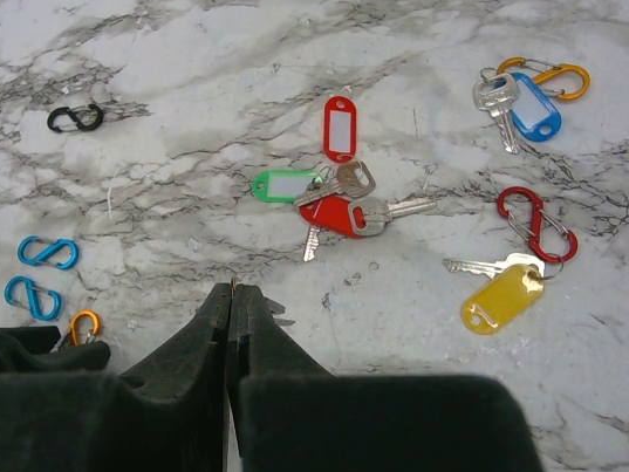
If the red clip located at 531,234 slides left in the image, does the sideways gap between it and the black clip located at 57,111 get smaller?
Yes.
Interpolating halfway from the red clip located at 531,234 toward the black clip located at 57,111, is the new point to the left or right of where you started?
Left.
After mirroring the image top-to-bottom, which would appear higher, the green tag located at 273,186 or the black clip located at 57,111?
The green tag.
